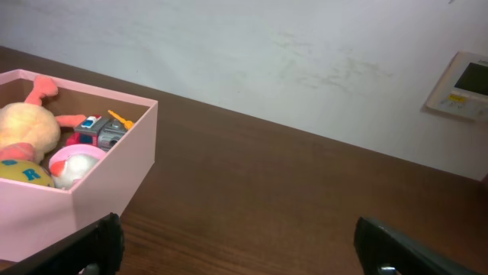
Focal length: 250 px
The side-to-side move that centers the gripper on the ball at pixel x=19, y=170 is 0.197 m to the left.
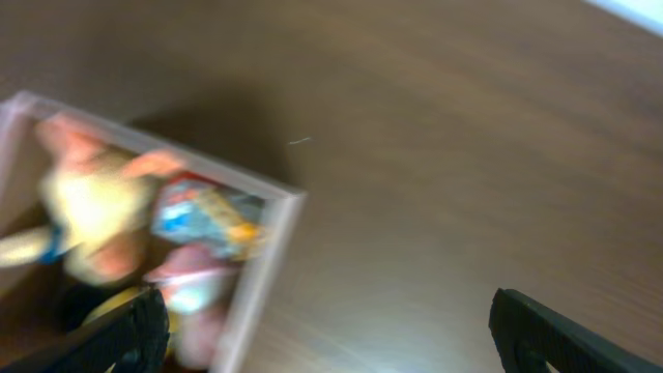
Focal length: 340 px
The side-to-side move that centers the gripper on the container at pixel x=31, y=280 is 0.269 m to the left.
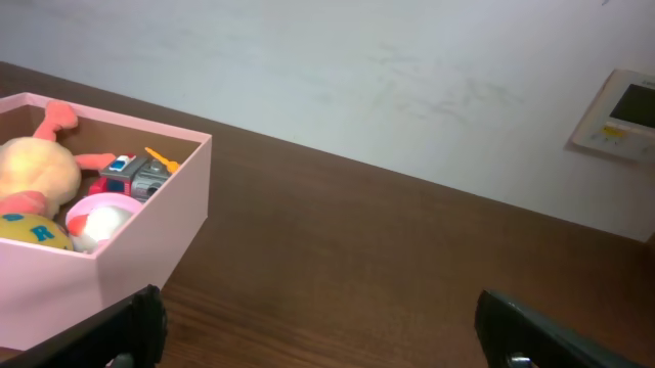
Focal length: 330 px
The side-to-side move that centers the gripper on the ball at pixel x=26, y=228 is 0.197 m to the left.
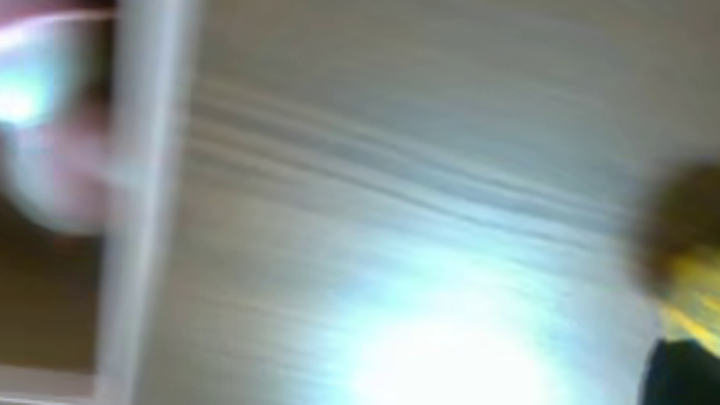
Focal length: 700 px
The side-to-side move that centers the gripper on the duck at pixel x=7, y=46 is 0.102 m to the left.
